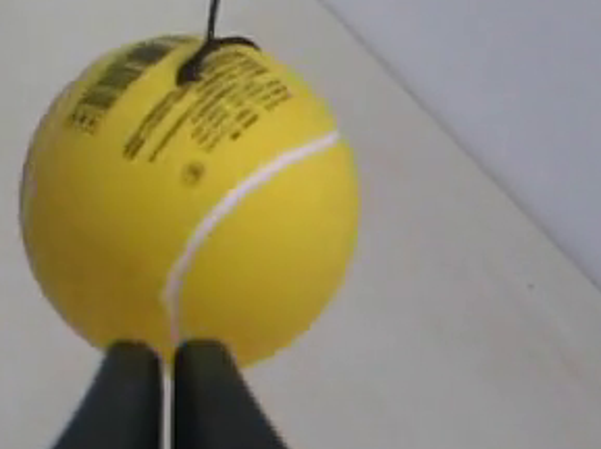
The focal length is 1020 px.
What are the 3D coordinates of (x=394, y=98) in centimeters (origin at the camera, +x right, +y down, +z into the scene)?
(6.5, -8.8, 72.2)

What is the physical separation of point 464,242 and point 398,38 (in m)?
0.212

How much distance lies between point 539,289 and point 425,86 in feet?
0.660

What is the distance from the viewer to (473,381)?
492mm

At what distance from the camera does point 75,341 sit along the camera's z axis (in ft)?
1.468

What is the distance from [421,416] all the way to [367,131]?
0.831ft

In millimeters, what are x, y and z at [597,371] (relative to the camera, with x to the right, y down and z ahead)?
(141, 69, 523)

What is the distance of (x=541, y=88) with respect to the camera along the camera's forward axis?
24.28 inches

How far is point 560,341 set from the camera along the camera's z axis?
0.534 meters

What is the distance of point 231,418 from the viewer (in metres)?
0.097

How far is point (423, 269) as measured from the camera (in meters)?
0.559

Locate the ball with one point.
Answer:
(188, 192)

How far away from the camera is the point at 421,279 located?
0.549 m

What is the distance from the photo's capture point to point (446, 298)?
0.540 meters
